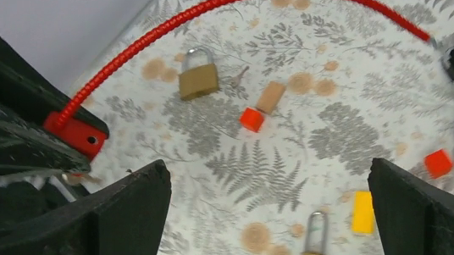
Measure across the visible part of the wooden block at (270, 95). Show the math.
Actual size ≈ 5.0 cm
Endpoints: (262, 111), (278, 83)
Size in the image = √((278 − 262)² + (111 − 83)²) = 32 px
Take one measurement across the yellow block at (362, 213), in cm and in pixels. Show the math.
Actual size ≈ 4.9 cm
Endpoints: (362, 191), (362, 232)
Size in the image = 232 − 191 = 41 px
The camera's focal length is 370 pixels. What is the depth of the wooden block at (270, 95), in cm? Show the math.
Distance from the camera = focal length × actual size / size in the image = 370 × 5.0 / 32 = 57.8 cm
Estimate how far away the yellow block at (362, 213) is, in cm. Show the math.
Distance from the camera = focal length × actual size / size in the image = 370 × 4.9 / 41 = 44.2 cm
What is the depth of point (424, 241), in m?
0.09
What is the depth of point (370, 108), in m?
0.52
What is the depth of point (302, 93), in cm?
56.0
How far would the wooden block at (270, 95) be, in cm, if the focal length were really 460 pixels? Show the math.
Distance from the camera = focal length × actual size / size in the image = 460 × 5.0 / 32 = 71.9 cm
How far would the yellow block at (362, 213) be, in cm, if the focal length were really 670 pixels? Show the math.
Distance from the camera = focal length × actual size / size in the image = 670 × 4.9 / 41 = 80.1 cm
